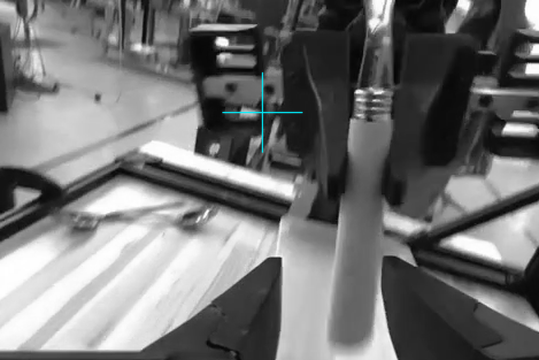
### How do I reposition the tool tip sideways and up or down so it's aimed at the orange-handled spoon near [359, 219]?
Right by 9 mm and up by 10 mm.

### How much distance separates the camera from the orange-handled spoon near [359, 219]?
125 mm.

